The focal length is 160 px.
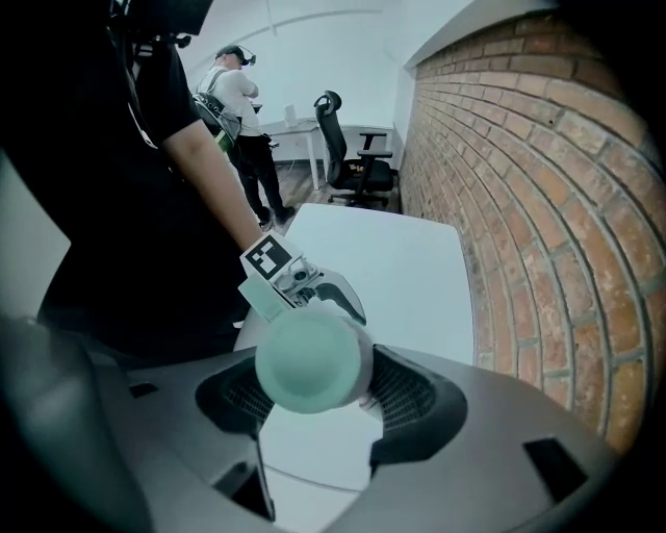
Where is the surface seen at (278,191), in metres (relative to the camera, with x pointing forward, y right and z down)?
(1.403, -0.495, -0.776)

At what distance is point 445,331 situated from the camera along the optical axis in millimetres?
318

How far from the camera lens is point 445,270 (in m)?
0.398

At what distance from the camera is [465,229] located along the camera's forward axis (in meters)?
0.415

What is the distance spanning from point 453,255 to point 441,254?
0.139ft

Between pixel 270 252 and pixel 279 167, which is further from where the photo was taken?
pixel 279 167

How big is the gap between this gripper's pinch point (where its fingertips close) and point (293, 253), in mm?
150

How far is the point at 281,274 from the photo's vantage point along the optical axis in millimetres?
222

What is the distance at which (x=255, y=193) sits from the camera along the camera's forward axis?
138.1 cm

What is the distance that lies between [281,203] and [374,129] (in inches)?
48.06

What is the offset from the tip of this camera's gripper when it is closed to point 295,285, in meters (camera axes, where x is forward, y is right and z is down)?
(0.127, -0.044, -0.029)

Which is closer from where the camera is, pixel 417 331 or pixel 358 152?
pixel 417 331

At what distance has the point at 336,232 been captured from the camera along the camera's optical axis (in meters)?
0.503

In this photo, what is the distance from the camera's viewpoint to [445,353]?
294 millimetres

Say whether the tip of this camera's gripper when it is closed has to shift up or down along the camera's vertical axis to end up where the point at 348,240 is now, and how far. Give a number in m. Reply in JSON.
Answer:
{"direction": "up", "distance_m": 0.144}

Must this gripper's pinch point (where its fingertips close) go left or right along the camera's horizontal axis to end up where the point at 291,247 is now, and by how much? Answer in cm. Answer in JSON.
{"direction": "left", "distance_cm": 4.8}

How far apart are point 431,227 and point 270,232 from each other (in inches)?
20.53

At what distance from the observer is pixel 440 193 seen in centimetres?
61.9

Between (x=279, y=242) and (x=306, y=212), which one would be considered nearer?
(x=279, y=242)

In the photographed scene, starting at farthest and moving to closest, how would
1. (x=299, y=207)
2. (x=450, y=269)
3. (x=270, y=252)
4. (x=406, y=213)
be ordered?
(x=299, y=207)
(x=406, y=213)
(x=450, y=269)
(x=270, y=252)

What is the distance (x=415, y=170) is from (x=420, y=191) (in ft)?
1.076

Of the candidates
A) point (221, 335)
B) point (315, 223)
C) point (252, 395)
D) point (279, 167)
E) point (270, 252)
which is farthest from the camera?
point (279, 167)

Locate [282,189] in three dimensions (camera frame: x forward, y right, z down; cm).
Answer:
(194.0, -62.6, -108.5)

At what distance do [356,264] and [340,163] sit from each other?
1.080 meters

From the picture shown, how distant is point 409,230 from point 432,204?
16.94 inches

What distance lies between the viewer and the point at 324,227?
52.0 cm

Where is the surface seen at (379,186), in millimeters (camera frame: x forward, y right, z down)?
(1168, 414, -686)
